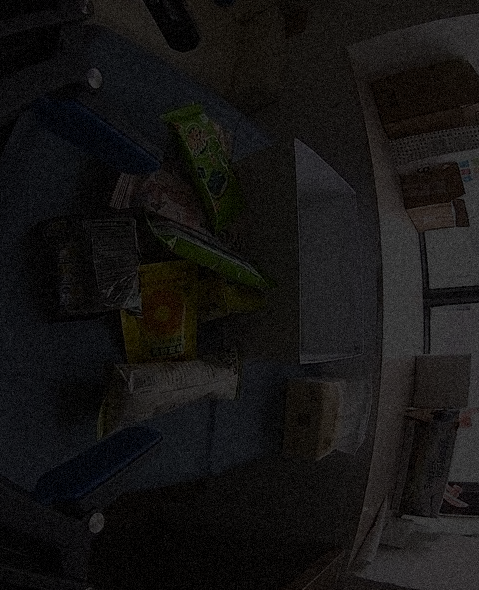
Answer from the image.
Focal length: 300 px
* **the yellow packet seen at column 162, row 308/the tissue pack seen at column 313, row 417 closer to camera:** The yellow packet
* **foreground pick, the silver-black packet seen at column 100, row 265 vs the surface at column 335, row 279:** The silver-black packet seen at column 100, row 265
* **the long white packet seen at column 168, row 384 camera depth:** 0.274 m
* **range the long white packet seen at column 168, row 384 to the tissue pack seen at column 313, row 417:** 0.282 m
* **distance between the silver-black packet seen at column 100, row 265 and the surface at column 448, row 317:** 1.109 m
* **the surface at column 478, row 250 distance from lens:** 0.852 m
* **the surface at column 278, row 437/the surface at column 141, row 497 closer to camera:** The surface at column 278, row 437
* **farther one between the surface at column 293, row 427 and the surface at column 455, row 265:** The surface at column 455, row 265
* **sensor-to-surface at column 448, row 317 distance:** 0.907 m
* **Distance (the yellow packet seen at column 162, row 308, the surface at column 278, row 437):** 0.325 m
